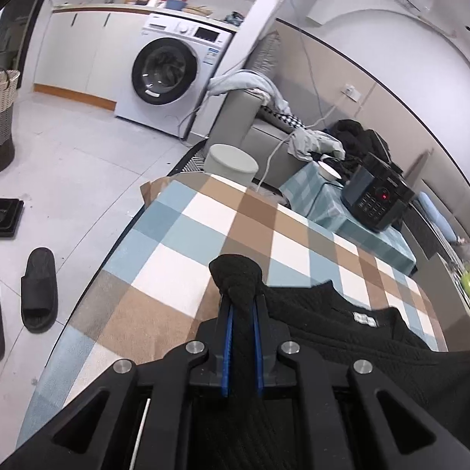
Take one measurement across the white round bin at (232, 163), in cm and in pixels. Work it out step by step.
Actual size ≈ 29.4 cm
Opposite edges: (207, 155), (256, 172)
Apparent size = sqrt((256 - 207)^2 + (172 - 155)^2) = 52 px
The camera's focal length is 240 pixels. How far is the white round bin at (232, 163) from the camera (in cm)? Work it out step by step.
Distance = focal length * actual size / apparent size = 240 * 29.4 / 52 = 135.7 cm
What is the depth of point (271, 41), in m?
1.34
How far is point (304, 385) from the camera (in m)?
0.06
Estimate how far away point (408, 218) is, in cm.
246.2
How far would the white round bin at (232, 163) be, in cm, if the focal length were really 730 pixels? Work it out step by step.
Distance = focal length * actual size / apparent size = 730 * 29.4 / 52 = 412.7 cm
